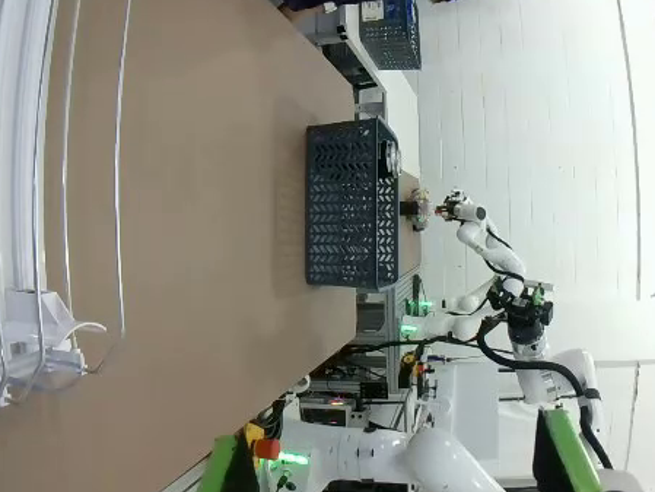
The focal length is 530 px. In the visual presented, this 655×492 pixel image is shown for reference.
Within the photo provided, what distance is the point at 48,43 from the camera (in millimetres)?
341

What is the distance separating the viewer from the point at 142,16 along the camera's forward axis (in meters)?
0.453

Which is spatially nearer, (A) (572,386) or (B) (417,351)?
(A) (572,386)

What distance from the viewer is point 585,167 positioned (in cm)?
425.5

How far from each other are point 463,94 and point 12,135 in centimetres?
474.3

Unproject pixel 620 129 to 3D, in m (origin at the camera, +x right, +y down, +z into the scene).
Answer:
(2.607, -1.104, 4.174)

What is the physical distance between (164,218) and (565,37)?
4973 millimetres

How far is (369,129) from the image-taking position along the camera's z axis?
0.857 metres

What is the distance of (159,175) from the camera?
50.0cm

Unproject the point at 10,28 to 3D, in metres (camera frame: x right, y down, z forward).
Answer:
(-0.222, -0.153, 0.301)

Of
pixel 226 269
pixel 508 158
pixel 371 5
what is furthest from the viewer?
pixel 508 158

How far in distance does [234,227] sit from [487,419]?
2.574 m

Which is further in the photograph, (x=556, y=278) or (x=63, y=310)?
(x=556, y=278)

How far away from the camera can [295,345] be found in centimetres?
84.9

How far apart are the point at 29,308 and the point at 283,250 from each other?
0.515 metres

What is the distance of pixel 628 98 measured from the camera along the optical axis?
4.163 m

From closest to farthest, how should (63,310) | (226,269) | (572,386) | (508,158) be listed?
(63,310) → (226,269) → (572,386) → (508,158)

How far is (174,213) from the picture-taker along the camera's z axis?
52.3 cm

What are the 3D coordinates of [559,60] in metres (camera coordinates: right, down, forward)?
(2.118, -1.776, 4.405)

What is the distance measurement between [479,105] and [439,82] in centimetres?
42.9

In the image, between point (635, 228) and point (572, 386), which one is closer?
point (572, 386)

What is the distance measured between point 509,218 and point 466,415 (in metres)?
2.149

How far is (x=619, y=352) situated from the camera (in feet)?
12.996
